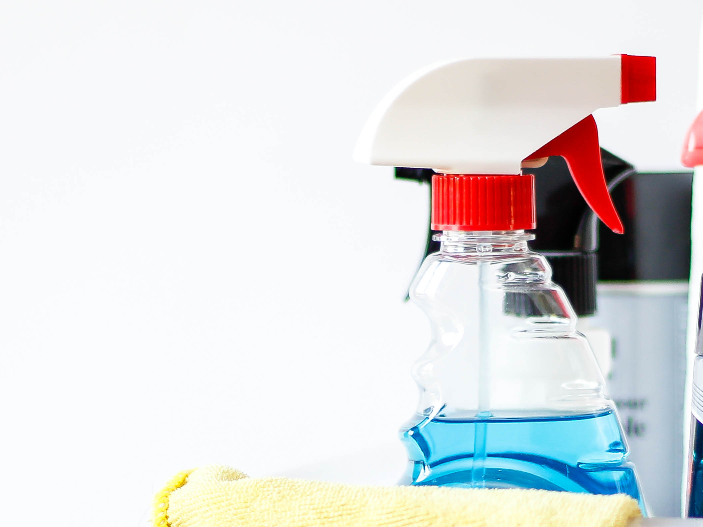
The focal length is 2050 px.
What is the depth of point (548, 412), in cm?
70.1
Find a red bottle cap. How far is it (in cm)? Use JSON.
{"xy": [481, 202], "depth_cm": 65.5}
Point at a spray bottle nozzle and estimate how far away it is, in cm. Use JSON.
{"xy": [502, 132], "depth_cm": 65.1}
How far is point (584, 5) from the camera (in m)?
0.909
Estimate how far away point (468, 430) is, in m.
0.694
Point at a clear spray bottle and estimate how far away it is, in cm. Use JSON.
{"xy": [497, 283], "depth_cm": 70.8}
